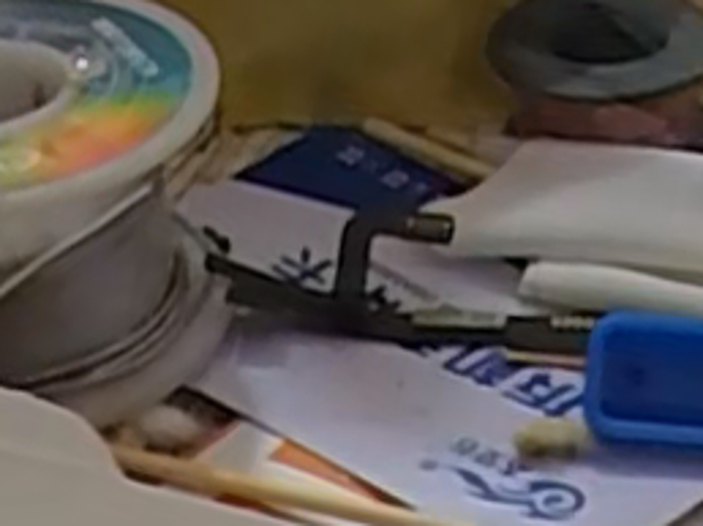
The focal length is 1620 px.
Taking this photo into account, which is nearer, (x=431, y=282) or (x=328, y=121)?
(x=431, y=282)

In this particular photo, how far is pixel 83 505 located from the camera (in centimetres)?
13.3

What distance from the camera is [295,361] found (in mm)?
189

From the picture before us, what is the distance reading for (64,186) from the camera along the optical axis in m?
0.161

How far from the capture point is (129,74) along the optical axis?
18.2 cm

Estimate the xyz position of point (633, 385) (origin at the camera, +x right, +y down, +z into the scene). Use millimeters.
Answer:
(29, 13, 171)

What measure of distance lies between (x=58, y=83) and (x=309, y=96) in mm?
58

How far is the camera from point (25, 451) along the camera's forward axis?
0.437 ft

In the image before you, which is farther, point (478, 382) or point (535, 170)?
point (535, 170)

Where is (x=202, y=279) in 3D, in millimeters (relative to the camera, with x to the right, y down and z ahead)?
(-18, 2, 194)

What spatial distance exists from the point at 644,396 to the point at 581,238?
0.032 meters

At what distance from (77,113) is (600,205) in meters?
0.066

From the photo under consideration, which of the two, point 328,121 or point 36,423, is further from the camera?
point 328,121

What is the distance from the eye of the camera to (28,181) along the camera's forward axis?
0.529 feet

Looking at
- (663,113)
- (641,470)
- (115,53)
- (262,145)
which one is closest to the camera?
(641,470)

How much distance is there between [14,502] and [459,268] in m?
0.083

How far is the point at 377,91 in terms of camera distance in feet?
0.756

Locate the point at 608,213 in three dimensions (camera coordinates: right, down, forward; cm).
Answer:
(3.1, -0.6, 19.8)

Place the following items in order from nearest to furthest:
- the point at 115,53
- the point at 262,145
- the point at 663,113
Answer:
the point at 115,53 < the point at 663,113 < the point at 262,145

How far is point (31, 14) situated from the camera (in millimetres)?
196

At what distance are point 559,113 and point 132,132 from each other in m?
0.064

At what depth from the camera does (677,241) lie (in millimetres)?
194
